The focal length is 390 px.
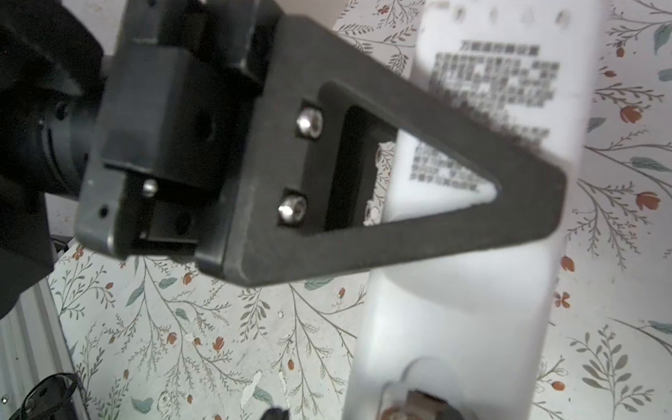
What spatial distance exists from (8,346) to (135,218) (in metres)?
0.537

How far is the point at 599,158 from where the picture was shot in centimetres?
30.0

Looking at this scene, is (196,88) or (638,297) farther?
(638,297)

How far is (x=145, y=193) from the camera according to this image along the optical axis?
9.2 cm

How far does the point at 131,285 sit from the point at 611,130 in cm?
49.5

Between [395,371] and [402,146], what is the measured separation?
58 mm

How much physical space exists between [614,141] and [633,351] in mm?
156

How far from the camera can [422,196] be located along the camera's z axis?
10.3cm

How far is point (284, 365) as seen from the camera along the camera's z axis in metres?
0.338

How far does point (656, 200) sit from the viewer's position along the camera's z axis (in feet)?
0.893

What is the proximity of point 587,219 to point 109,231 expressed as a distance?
31.6cm

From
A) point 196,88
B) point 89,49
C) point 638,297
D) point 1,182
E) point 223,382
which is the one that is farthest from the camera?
point 223,382

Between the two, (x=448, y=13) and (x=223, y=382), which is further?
(x=223, y=382)

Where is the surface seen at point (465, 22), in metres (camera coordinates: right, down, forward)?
(0.036, -0.048, 0.104)

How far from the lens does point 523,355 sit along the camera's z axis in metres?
0.092

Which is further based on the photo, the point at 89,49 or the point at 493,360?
the point at 89,49

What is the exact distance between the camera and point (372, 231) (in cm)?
9.5

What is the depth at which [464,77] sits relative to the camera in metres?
0.102

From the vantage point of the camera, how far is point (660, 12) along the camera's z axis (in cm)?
32.7

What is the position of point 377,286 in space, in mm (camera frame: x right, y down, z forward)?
(12, 20, 107)

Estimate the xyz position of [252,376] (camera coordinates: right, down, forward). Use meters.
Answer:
(-0.072, 0.137, 0.346)

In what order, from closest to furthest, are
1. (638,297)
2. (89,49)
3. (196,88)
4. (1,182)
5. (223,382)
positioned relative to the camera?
(196,88) → (89,49) → (1,182) → (638,297) → (223,382)

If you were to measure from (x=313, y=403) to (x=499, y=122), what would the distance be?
0.925 feet
